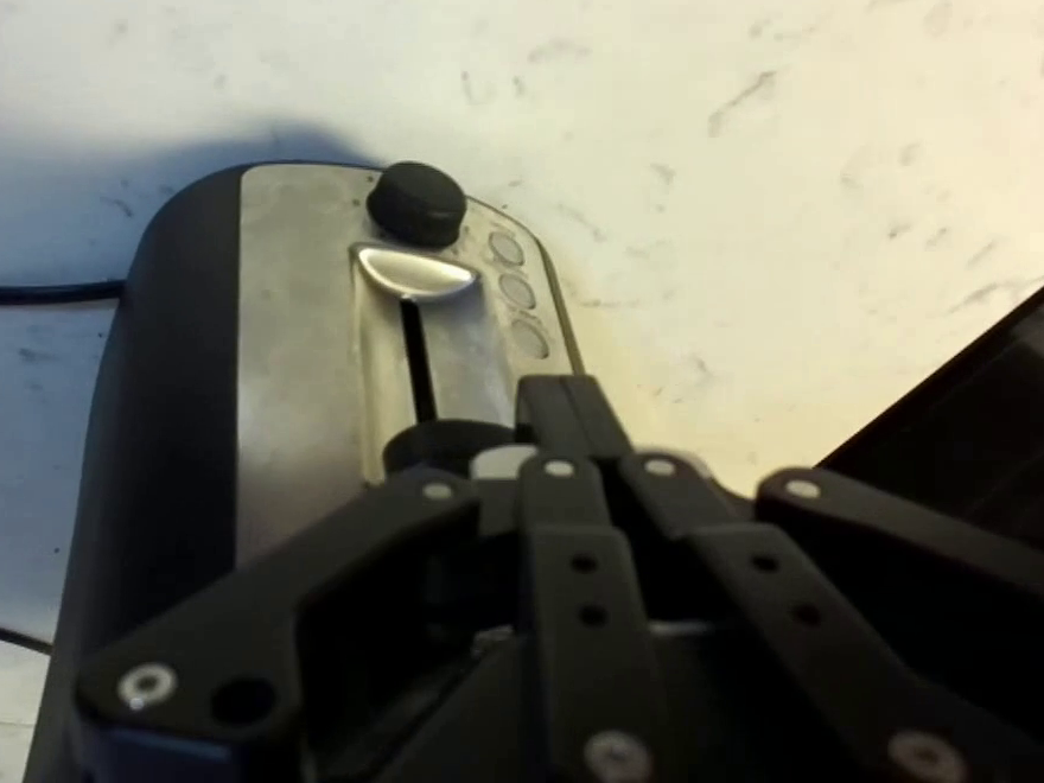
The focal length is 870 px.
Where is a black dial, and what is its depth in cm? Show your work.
Pixel: (417, 203)
Edge pixels: (377, 184), (459, 225)
Size in pixels = sqrt((459 - 377)^2 + (225 - 184)^2) = 92 px
Physical size: about 2.7 cm
Depth = focal length * physical size / size in pixels = 870 * 2.7 / 92 = 25.5 cm
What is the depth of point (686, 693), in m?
0.087
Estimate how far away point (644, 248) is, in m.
0.346
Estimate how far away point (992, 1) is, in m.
0.285
